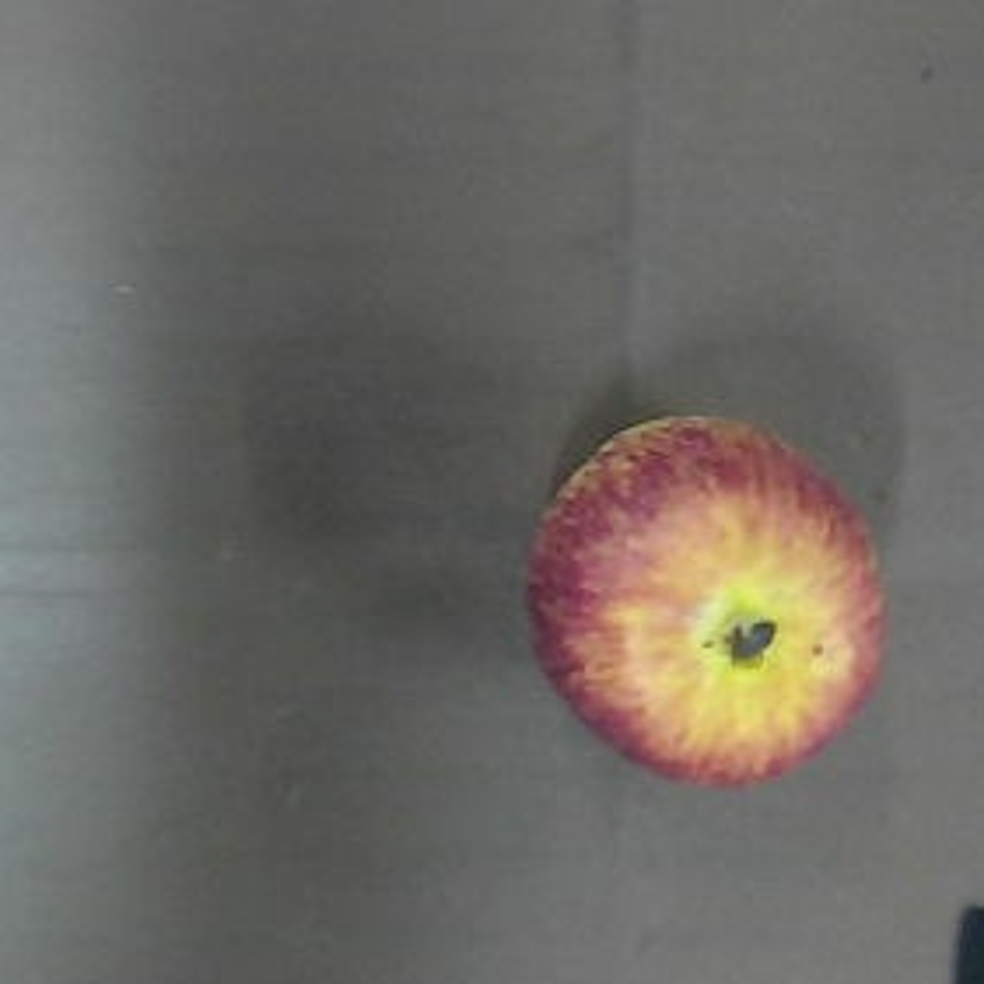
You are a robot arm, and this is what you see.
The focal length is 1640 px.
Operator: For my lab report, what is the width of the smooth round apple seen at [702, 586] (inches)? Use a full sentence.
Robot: A gripper closing on the smooth round apple seen at [702, 586] needs an opening of about 2.7 inches.
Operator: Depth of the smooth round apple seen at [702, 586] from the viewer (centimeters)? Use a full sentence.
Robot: In camera coordinates, the smooth round apple seen at [702, 586] has a depth of 30.0 centimeters.
